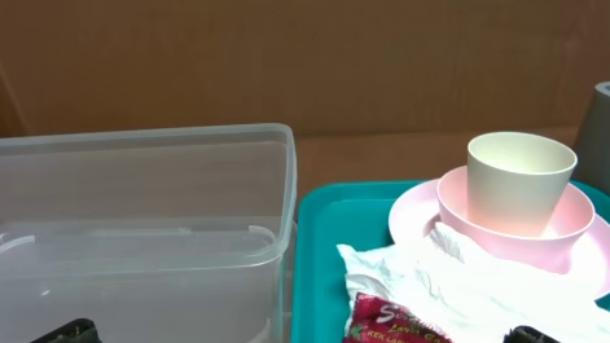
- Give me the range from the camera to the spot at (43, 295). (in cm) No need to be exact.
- 24 centimetres
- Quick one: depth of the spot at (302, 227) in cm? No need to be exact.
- 39 centimetres
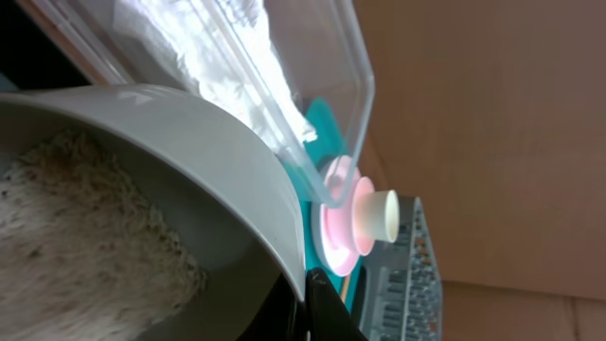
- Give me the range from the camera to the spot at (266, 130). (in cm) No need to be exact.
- 24 centimetres
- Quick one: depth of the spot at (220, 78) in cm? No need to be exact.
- 22 centimetres
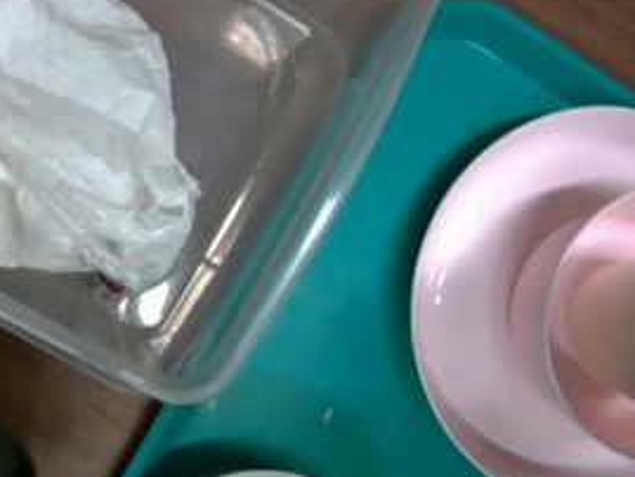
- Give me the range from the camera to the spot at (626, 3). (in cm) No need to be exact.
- 43 centimetres
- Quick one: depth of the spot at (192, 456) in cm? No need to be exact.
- 34 centimetres
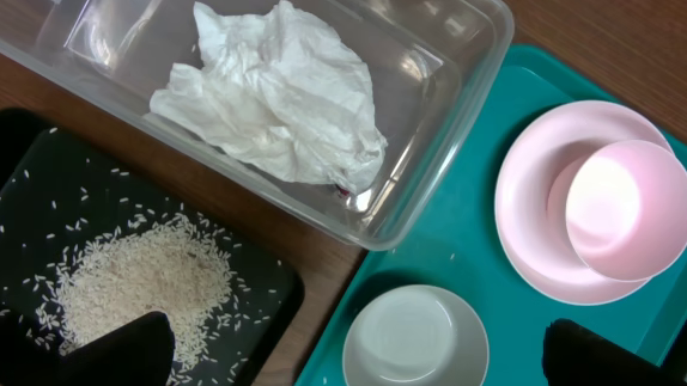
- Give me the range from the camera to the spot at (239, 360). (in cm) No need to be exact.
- 35 centimetres
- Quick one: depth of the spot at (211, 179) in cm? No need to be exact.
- 34 centimetres
